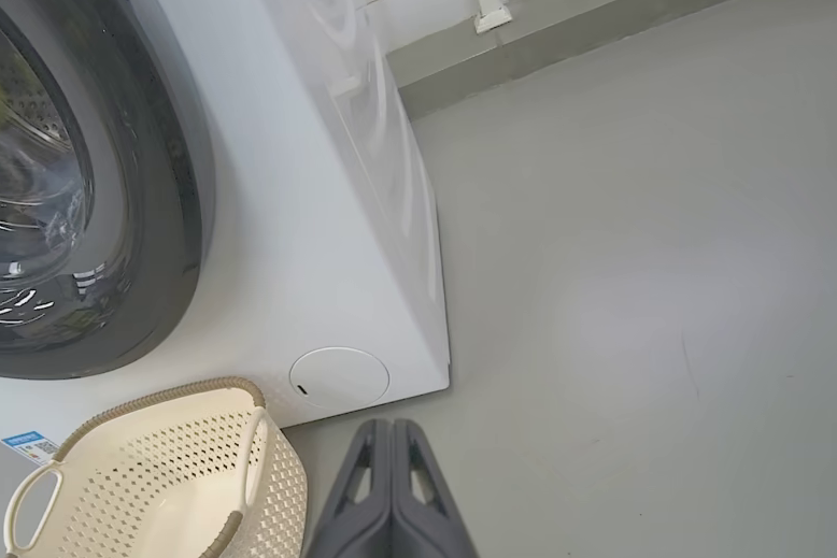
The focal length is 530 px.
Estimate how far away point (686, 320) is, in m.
0.508
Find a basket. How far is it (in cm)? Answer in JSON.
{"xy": [165, 543], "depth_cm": 60.9}
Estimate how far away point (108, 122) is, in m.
0.321
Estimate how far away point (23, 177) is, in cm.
39.9
